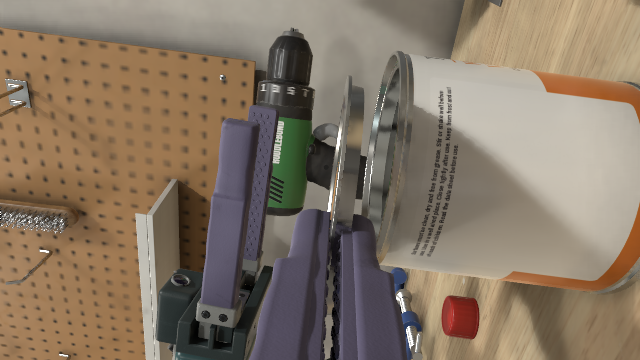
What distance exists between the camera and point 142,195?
27.22 inches

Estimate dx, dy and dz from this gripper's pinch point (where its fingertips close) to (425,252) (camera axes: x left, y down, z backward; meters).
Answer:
(-0.042, 0.013, -0.044)

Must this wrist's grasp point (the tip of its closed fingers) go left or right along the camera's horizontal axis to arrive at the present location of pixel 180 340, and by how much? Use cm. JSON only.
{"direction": "left", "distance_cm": 8.0}

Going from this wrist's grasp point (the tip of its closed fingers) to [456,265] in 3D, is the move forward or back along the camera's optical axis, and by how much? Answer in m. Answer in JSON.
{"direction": "forward", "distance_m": 0.051}

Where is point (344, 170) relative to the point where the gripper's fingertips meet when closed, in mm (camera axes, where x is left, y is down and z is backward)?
(-3, -22, 16)

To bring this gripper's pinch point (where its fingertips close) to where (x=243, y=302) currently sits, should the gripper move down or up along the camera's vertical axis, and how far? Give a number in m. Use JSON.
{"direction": "down", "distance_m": 0.054}

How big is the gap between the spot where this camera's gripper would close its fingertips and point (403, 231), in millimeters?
47

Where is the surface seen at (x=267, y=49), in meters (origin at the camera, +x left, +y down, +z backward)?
(0.067, -0.166, -0.609)

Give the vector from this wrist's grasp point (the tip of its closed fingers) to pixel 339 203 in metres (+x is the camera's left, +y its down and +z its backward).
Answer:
(-0.001, -0.011, 0.018)

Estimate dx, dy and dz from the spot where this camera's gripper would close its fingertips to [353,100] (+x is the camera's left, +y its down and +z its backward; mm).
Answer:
(-7, -46, 1)

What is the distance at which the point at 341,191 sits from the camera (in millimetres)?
150

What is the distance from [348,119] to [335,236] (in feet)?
0.124

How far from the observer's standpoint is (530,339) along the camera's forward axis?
0.987 feet

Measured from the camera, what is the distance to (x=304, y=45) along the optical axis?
479mm

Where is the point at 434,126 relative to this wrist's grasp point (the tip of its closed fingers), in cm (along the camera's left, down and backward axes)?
(-4.2, -4.0, -2.7)

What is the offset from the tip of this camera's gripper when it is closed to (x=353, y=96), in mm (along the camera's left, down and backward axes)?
(-7, -48, -2)

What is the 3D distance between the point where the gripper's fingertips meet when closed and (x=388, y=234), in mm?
45

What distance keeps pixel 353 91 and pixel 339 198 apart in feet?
0.153

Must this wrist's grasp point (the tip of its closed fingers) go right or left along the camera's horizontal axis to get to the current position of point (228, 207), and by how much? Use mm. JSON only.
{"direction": "left", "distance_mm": 50}
